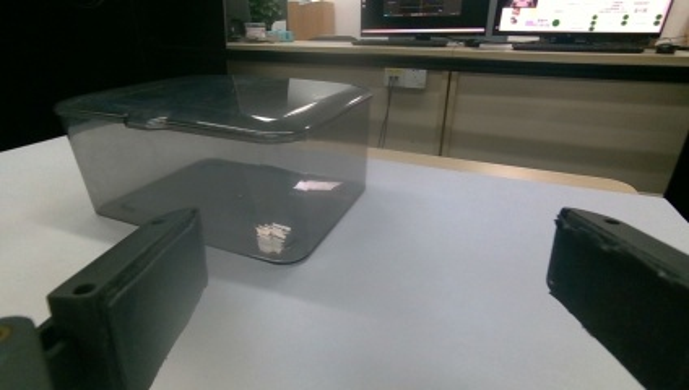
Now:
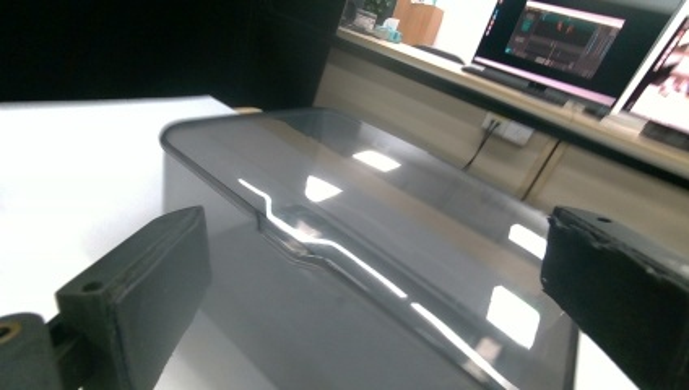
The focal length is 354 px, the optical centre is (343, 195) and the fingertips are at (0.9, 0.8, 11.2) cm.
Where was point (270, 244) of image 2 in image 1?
[138, 130]
